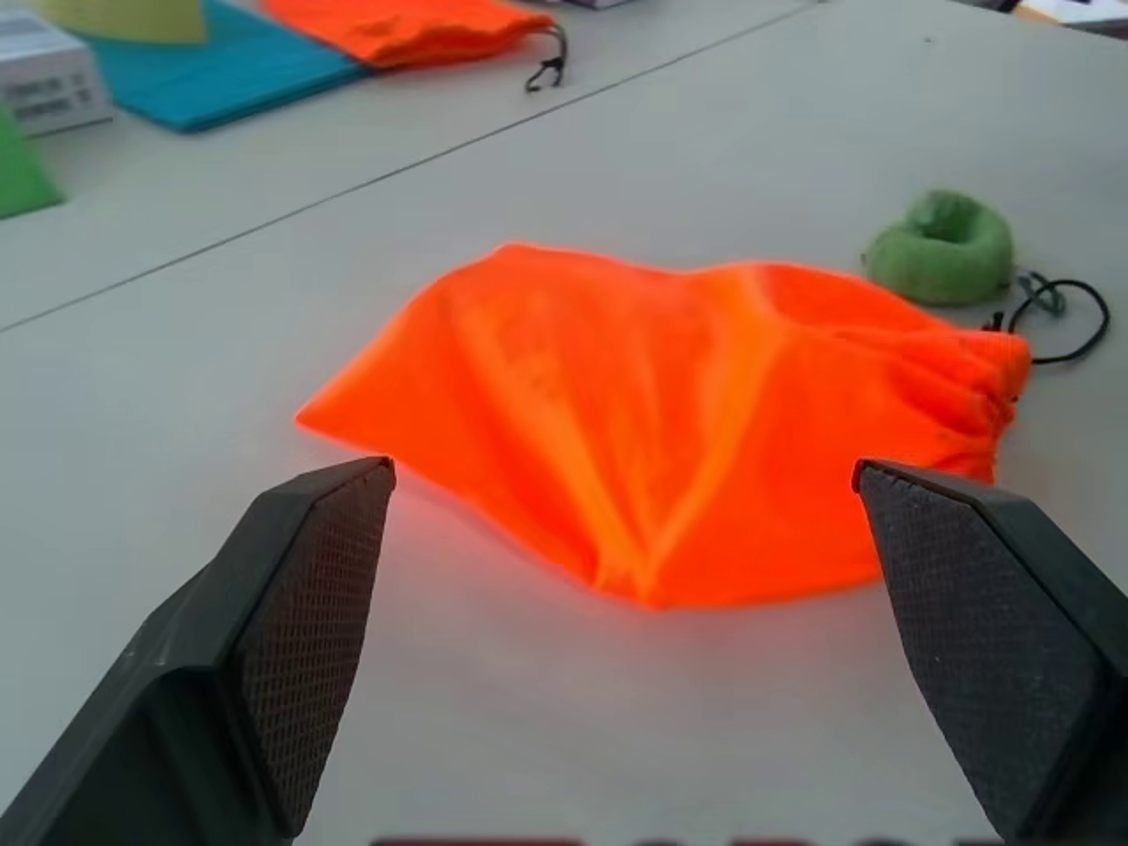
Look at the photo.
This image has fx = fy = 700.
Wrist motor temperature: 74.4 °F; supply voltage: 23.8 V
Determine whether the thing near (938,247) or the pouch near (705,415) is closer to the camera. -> pouch
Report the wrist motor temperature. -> The wrist motor temperature is 74.4 °F.
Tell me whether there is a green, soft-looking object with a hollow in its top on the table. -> Yes, there is.
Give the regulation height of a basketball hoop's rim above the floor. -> 10 feet (about 3.05 m)
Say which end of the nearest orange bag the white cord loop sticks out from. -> The cord loop is black, not white, and it sticks out from the gathered end on the right.
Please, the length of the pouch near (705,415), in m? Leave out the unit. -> 0.188
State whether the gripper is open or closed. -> It is open.
